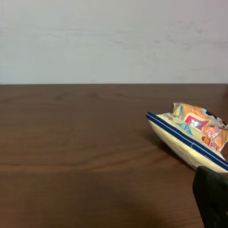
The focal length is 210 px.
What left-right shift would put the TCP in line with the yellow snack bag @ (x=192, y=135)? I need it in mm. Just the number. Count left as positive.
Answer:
-165
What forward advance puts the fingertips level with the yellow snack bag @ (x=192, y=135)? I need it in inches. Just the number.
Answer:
8.1
